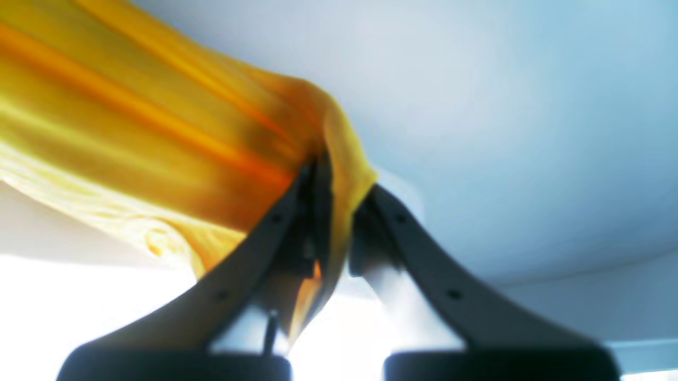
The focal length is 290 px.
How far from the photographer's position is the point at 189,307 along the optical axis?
5.5 cm

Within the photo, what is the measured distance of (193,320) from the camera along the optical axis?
5.2 cm

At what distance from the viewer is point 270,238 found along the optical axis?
0.077m
